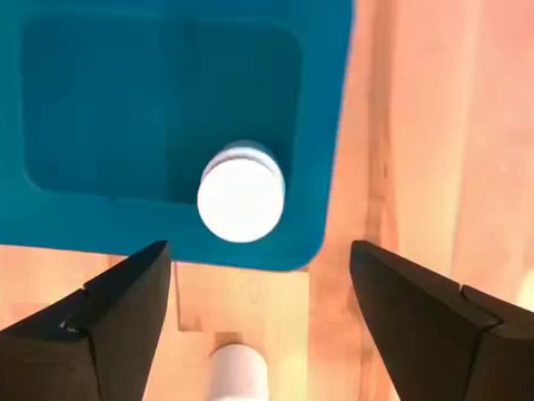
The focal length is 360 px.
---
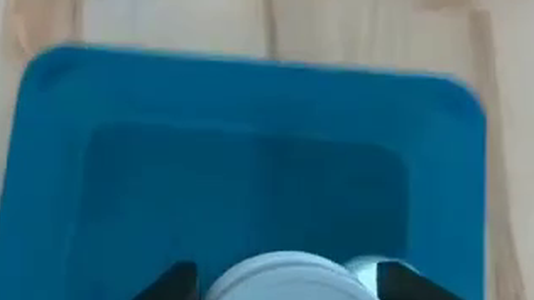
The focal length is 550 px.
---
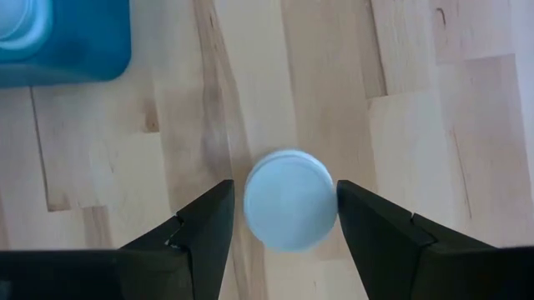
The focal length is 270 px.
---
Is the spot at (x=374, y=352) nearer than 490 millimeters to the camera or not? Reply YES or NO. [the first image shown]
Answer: YES.
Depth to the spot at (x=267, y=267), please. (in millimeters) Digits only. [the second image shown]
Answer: 88
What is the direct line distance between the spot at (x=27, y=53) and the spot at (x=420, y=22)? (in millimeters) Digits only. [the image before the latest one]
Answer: 210
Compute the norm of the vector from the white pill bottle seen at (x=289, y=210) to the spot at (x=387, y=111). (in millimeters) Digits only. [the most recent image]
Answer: 103
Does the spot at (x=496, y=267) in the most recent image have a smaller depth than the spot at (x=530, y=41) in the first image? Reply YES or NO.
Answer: YES.
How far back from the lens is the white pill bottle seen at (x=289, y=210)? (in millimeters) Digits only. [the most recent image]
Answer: 102
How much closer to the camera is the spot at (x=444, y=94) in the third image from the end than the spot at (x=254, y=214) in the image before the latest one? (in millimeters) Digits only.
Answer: 59
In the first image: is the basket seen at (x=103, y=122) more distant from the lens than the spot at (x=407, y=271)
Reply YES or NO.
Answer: YES.
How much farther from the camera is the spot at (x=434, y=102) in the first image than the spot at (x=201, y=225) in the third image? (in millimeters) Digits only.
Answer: 147
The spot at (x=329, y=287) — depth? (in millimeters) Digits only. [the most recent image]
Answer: 171
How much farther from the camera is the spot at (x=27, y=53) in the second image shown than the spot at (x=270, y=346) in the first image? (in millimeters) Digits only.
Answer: 44
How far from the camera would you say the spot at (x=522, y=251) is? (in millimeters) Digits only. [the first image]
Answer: 238
